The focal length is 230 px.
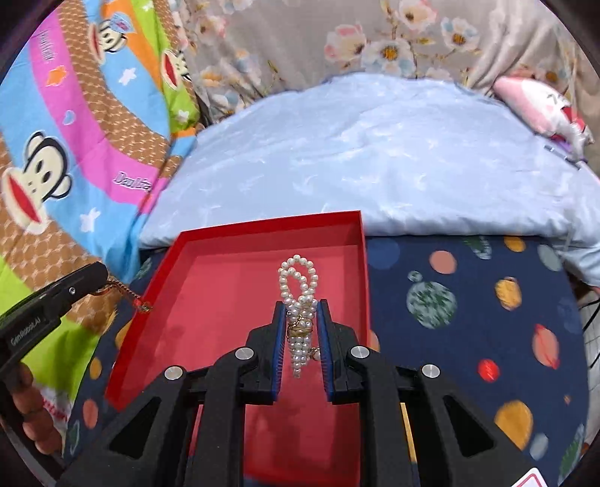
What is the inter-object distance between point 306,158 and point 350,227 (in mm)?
191

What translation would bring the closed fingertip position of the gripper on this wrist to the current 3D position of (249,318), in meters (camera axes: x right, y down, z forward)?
(-0.055, 0.033, 0.104)

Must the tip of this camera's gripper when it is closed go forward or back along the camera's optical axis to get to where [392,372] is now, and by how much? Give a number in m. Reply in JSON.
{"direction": "back", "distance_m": 0.064}

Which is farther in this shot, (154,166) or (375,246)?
(154,166)

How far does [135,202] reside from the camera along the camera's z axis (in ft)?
1.248

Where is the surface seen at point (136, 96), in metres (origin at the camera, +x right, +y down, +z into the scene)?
(-0.481, -0.456, 0.431)

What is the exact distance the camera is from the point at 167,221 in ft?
1.144

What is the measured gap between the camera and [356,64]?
676 mm

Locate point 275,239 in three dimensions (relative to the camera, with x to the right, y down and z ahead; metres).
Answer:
(-0.031, -0.015, 0.278)

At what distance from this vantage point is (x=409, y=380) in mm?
67

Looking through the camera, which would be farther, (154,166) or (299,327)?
(154,166)

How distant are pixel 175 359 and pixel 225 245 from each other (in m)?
0.160

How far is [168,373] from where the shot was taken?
0.201 ft

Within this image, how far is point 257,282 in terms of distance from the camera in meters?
0.264

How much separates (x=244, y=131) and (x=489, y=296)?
688 millimetres

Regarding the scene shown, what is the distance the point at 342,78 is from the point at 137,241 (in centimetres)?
90.8

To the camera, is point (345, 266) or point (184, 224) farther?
point (184, 224)

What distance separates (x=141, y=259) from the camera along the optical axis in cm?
36.3

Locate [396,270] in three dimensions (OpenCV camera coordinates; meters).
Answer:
(0.101, 0.019, 0.231)

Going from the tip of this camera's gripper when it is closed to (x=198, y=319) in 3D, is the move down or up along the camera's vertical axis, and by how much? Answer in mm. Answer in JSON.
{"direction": "down", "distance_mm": 42}

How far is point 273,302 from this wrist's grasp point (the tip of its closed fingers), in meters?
0.117

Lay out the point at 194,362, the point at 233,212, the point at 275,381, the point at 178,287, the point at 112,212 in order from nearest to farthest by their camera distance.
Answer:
the point at 275,381, the point at 194,362, the point at 178,287, the point at 233,212, the point at 112,212

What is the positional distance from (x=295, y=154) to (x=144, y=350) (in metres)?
0.390

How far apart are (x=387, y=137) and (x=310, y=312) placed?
15.76 inches

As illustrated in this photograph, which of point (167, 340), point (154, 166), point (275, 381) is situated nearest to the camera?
point (275, 381)

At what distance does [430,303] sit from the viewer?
0.642ft

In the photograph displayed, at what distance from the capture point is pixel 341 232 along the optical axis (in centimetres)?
25.9
